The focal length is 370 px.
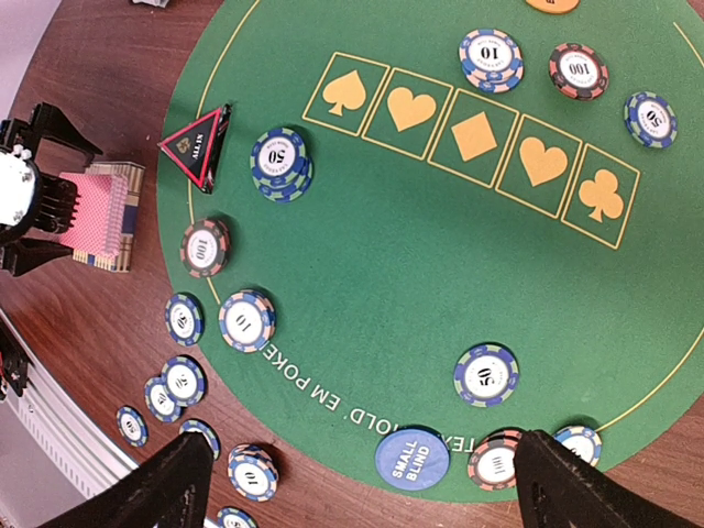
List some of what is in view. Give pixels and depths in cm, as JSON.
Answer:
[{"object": "blue small-blind disc", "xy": [411, 460], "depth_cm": 21.7}]

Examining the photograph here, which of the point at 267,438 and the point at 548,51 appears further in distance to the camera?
the point at 267,438

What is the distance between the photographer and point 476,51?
204mm

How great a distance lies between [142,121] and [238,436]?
0.911 feet

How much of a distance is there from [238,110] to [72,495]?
49.2cm

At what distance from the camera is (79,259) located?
271 millimetres

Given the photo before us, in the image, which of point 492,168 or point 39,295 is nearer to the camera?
point 492,168

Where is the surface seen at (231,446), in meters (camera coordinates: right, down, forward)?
(-0.098, 0.143, 0.254)

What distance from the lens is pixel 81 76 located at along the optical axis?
0.307 metres

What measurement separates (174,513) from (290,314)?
6.67 inches

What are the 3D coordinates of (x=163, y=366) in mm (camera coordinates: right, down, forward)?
(-154, 83, 260)

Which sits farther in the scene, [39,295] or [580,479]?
[39,295]

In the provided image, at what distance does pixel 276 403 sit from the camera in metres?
0.243

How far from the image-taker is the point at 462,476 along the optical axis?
0.701 ft

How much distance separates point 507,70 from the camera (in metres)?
0.200

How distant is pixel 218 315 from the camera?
0.833 ft

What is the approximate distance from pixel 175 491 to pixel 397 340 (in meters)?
0.166

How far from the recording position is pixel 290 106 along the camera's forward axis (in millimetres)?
243
